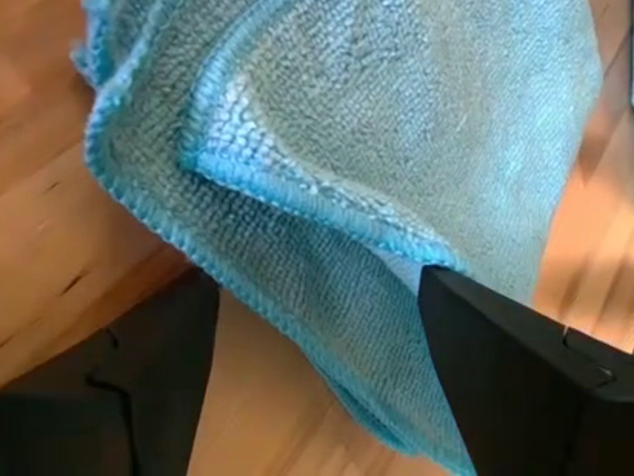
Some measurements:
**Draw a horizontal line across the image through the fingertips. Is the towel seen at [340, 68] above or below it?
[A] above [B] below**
A

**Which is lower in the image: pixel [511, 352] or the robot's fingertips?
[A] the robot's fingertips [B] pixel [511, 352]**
B

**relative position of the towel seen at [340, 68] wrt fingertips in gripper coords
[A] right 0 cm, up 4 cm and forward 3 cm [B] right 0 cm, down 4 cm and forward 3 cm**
A

